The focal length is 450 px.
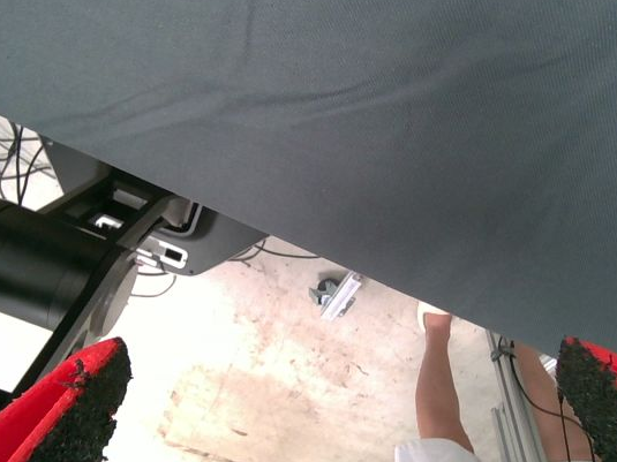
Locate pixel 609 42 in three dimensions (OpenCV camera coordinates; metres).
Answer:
(0.114, -0.071, 0.170)

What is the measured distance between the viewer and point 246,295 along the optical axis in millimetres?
1506

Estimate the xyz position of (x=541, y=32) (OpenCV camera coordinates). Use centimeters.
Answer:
(8.9, -7.5, 17.1)

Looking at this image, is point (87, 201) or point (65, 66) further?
point (87, 201)

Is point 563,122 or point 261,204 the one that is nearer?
point 563,122

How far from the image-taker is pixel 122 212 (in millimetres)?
750

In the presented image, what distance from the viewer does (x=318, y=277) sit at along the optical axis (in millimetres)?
1420

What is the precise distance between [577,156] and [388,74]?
0.09m

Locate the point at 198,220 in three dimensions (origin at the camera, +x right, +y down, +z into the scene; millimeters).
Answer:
(-224, -21, 909)

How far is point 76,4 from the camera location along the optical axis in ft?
0.61

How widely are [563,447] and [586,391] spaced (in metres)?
0.98

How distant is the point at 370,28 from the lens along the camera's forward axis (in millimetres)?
178

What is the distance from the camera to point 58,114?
214 millimetres

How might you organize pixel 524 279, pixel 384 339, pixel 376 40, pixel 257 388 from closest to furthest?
1. pixel 376 40
2. pixel 524 279
3. pixel 384 339
4. pixel 257 388

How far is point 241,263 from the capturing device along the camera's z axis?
1.43m

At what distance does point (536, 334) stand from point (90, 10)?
282 mm

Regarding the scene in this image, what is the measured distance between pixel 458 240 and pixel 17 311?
0.47 meters

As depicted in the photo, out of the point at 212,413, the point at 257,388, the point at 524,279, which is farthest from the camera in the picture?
the point at 212,413

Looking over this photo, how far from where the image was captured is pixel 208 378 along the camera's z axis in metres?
1.81

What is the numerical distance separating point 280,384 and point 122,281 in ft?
4.49

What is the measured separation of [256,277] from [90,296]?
1.00 metres

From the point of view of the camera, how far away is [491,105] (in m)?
0.19

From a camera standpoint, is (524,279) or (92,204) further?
(92,204)
